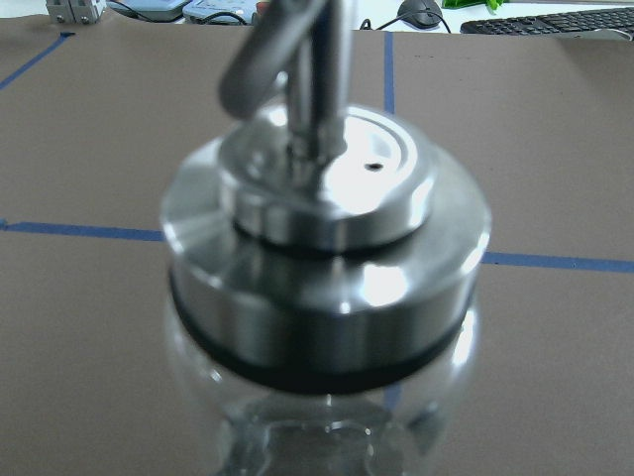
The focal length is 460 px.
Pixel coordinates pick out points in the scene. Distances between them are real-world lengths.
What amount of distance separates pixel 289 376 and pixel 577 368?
7.07 inches

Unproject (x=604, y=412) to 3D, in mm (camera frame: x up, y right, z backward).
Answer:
(-84, 137, -218)

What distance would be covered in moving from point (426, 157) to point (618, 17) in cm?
96.8

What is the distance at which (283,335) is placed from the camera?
0.402ft

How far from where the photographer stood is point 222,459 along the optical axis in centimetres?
20.1

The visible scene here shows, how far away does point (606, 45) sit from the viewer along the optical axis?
0.56 metres

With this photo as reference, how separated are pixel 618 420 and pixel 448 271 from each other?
14.7 cm

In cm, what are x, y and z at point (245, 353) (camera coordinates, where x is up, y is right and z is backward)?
(-3.3, -2.1, -13.0)

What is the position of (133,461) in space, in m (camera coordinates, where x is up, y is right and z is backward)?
(-0.099, -0.081, -0.200)

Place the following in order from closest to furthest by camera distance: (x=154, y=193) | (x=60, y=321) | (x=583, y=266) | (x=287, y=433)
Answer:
(x=287, y=433) → (x=60, y=321) → (x=583, y=266) → (x=154, y=193)

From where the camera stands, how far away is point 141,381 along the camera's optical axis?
22.9 cm

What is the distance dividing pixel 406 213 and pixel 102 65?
49.2 cm

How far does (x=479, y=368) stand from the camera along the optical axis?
0.772 feet

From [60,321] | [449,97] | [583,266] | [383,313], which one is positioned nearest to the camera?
[383,313]

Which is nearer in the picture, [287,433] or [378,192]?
[378,192]

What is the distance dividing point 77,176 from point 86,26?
0.34 meters

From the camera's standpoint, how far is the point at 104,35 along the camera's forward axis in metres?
0.57

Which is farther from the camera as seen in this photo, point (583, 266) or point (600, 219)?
point (600, 219)

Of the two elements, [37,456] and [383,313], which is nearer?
[383,313]

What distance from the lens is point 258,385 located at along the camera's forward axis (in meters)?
0.13

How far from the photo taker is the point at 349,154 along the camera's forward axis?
145 mm

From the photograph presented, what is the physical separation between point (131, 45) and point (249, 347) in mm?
541

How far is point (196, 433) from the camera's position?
0.21 m
